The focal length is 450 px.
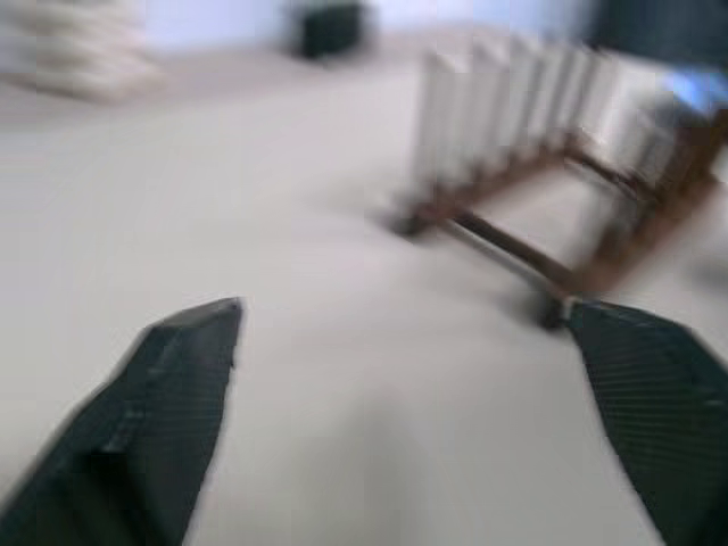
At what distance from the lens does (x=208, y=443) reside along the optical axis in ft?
0.264

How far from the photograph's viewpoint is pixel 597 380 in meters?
0.091

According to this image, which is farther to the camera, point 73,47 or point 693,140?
point 73,47

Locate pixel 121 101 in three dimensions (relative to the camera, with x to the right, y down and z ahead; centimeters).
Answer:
(-24.7, -17.5, 45.0)

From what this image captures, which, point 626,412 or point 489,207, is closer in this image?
point 626,412

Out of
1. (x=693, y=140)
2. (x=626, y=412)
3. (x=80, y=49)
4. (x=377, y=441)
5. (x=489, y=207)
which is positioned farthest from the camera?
(x=80, y=49)

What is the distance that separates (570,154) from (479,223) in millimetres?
139

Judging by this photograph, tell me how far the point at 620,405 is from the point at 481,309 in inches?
5.74

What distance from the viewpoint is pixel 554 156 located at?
0.341 metres

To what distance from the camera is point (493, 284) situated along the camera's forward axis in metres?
0.245

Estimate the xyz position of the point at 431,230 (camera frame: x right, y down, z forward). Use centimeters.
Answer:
(4.1, -2.7, 28.1)

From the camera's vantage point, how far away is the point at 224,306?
0.310 ft

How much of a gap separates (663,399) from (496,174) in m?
0.259

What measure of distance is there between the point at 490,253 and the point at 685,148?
112 mm

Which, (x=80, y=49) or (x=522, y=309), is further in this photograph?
(x=80, y=49)

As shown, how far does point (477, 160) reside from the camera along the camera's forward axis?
30.3 cm

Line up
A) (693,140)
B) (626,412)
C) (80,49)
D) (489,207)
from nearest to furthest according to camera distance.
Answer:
(626,412), (693,140), (489,207), (80,49)

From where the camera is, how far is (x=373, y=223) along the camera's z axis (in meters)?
0.284

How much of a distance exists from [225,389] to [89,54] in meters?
0.468

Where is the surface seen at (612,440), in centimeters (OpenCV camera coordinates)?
(4.7, 3.2, 8.5)

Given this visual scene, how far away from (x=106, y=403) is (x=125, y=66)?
49.9 cm

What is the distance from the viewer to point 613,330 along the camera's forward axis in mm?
85

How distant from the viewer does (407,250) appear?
0.865 ft
